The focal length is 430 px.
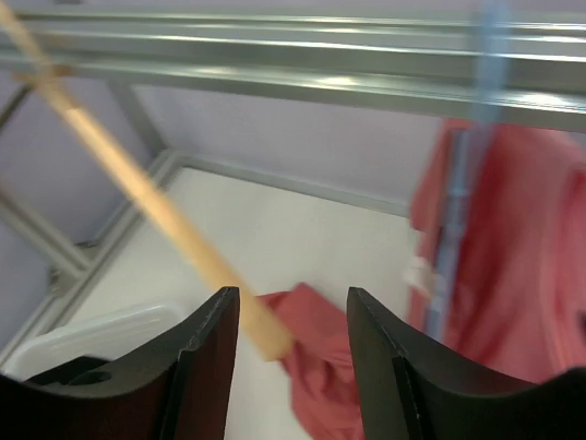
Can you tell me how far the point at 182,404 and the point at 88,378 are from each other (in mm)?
17

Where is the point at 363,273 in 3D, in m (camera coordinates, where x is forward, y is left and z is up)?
(0.679, -0.113, -0.086)

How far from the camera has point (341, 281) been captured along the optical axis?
0.678 metres

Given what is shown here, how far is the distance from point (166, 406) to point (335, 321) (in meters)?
0.545

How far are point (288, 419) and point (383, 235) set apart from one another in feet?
1.078

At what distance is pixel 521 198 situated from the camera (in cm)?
27.2

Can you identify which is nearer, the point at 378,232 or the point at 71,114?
the point at 71,114

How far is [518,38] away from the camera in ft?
0.493

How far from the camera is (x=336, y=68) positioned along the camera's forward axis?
184mm

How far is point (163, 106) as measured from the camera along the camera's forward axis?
0.822 m

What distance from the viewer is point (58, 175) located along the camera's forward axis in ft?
2.389

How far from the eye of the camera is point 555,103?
15.2cm

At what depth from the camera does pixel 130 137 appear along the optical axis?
862 millimetres

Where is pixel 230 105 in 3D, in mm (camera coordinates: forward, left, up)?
(737, 106, 195)

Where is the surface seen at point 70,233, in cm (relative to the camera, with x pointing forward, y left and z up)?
(77.2, 40.4, -2.4)

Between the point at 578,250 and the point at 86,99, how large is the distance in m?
0.771

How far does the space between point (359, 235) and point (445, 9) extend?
370 mm

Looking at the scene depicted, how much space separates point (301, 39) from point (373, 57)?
3.2cm

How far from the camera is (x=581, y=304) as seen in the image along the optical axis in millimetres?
242

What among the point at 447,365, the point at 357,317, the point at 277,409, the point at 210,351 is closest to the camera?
the point at 447,365

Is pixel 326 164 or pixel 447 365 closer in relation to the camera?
pixel 447 365

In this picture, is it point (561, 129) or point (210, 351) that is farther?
point (561, 129)

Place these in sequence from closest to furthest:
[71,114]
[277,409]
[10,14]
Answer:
1. [10,14]
2. [71,114]
3. [277,409]
